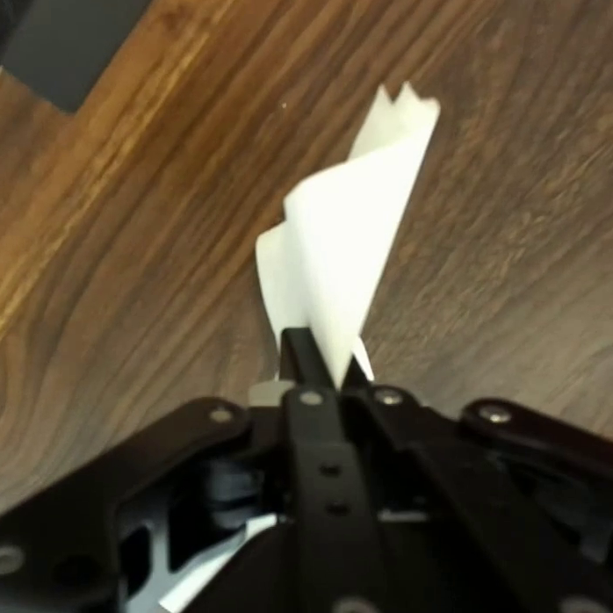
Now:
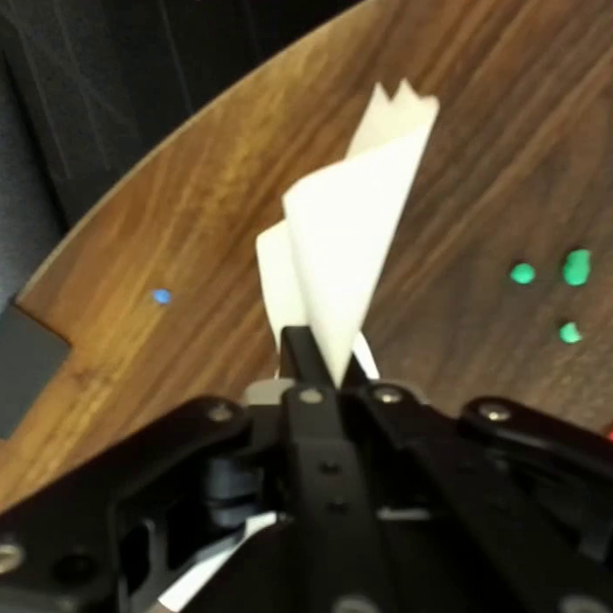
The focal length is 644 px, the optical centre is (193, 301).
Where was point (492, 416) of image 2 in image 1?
on the gripper
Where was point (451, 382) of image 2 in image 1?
[589, 26]
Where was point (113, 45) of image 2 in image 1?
out of view
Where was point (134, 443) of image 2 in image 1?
on the gripper
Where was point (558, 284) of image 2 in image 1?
out of view
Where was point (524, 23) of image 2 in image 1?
out of view
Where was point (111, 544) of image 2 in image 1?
on the gripper
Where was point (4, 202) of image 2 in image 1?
out of view
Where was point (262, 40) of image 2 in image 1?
out of view
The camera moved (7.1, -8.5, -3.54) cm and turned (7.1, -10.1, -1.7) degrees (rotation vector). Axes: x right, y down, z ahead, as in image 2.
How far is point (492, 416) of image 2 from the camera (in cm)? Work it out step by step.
Match in image 1: it moves with the camera, so can't triangulate
Estimated depth ≈ 11.9 cm
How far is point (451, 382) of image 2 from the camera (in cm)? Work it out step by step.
Match in image 1: (589, 26)
Lens distortion: small
With the camera's turn undone = (589, 26) rotated by (-7.1, 10.1, 1.7) degrees = (750, 100)
Parallax in x = 750 - 451 = 299 px
Pixels from centre = 750 - 193 = 557 px
Depth = (focal length · move right - pixels from centre · move ahead) / parallax = (644 · 7.1 - 557 · (-3.54)) / 299 = (4572.4 - (-1971.78)) / 299 = 6544.18 / 299 = 21.9 cm
